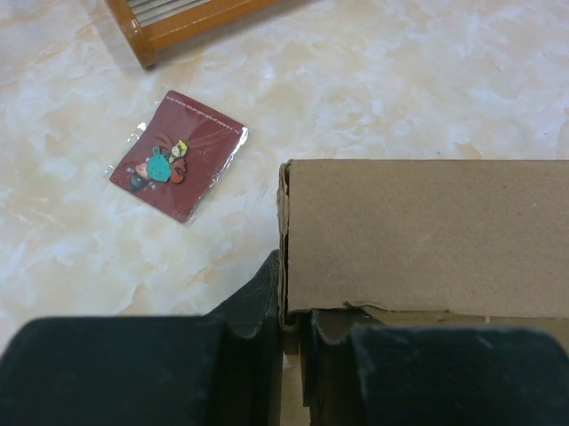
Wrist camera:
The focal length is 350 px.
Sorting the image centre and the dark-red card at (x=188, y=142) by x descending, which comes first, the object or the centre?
The centre.
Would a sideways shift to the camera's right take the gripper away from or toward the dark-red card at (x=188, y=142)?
Away from.
